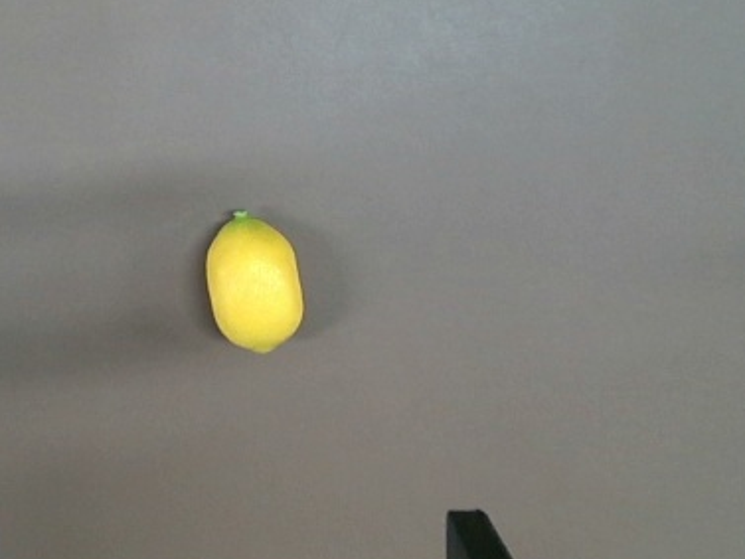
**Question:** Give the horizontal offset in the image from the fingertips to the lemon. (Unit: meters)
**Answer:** 0.003 right

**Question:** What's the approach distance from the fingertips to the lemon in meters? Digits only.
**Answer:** 0.308

